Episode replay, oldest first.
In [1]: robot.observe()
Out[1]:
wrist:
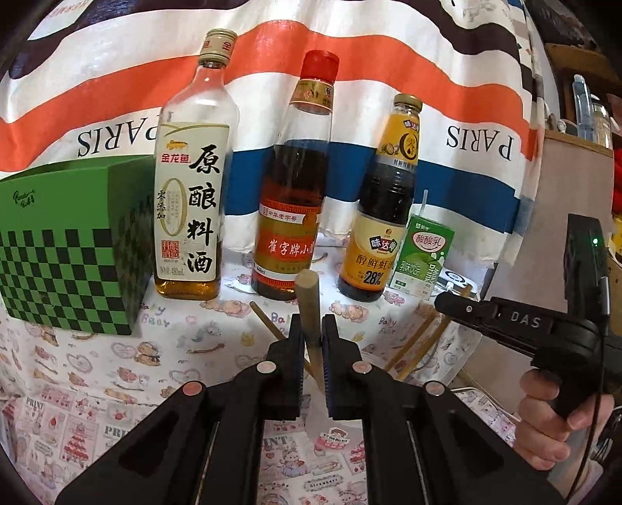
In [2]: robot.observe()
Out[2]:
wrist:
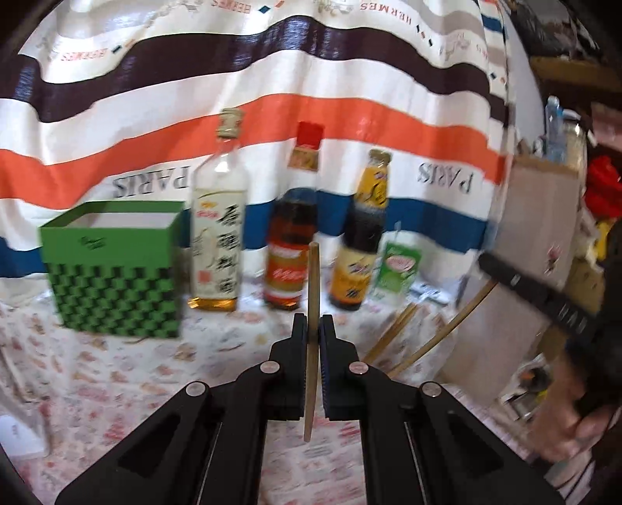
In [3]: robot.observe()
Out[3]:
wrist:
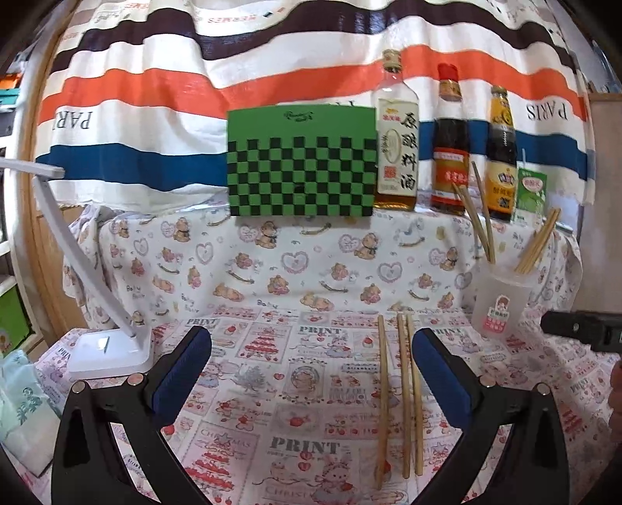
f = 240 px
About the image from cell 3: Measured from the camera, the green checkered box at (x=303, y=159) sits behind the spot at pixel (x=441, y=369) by 177 millimeters.
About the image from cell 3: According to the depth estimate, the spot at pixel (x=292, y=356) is 252 millimeters from the camera.
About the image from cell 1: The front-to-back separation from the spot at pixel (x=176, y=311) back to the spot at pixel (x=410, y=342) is 42 millimeters.
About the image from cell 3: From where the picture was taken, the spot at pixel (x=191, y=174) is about 318 millimeters away.
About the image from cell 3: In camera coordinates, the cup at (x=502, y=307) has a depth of 233 millimeters.
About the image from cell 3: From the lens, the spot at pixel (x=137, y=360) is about 198 millimeters away.
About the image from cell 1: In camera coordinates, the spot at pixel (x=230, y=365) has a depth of 224 millimeters.
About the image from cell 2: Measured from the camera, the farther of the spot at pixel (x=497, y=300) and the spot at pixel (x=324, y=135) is the spot at pixel (x=497, y=300).
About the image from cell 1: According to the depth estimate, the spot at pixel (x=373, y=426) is 49 millimeters from the camera.
